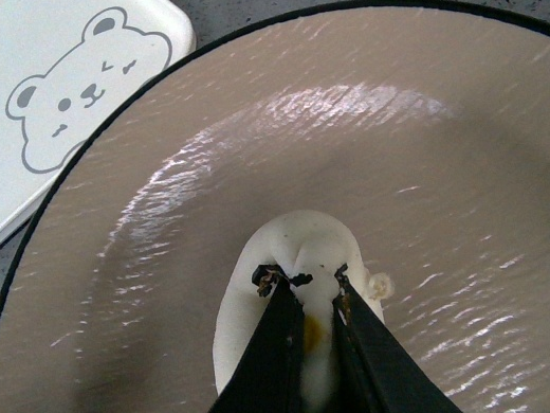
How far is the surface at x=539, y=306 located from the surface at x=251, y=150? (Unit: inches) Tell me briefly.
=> About 4.2 in, straight-line.
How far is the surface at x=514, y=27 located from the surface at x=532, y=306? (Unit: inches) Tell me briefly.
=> About 3.2 in, straight-line.
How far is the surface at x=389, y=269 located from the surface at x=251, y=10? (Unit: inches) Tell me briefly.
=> About 6.9 in, straight-line.
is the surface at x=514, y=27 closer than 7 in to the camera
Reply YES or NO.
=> YES
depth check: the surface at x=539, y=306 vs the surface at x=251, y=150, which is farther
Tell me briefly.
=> That would be the surface at x=251, y=150.
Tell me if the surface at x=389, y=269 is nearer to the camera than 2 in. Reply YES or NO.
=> NO
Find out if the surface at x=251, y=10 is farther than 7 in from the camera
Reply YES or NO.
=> YES
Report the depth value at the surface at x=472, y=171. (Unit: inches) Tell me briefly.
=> About 5.2 in from the camera.
